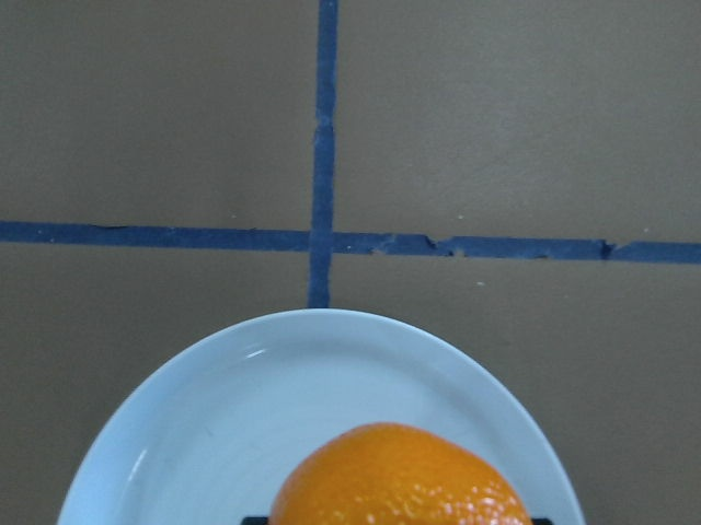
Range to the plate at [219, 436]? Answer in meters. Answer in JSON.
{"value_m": 0.202}
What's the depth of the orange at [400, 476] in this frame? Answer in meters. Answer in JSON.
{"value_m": 0.145}
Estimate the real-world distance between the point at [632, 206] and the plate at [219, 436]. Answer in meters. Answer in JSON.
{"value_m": 0.206}
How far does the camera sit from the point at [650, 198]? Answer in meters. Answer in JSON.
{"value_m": 0.231}
